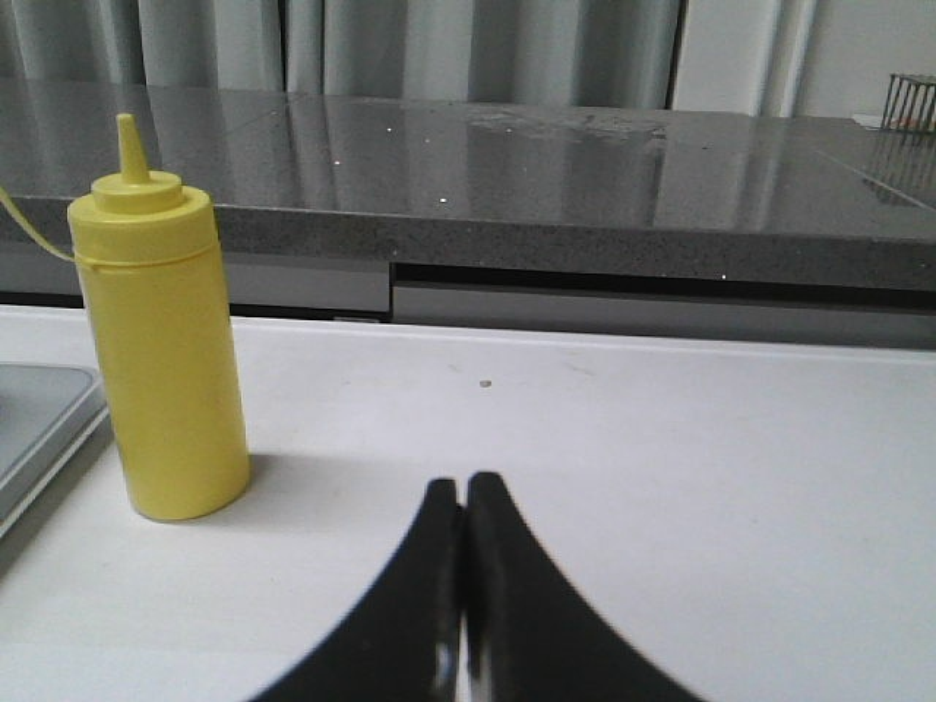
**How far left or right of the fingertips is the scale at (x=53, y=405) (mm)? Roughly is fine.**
Left 233mm.

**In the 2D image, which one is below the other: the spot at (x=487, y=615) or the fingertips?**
The spot at (x=487, y=615).

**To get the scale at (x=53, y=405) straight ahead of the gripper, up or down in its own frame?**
Down.

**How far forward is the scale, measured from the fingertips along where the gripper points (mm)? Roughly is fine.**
Around 266mm.

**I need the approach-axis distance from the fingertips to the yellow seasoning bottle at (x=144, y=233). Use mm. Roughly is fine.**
Around 202mm.

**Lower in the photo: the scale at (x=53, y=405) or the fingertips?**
The fingertips.

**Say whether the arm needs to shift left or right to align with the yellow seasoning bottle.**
Left.

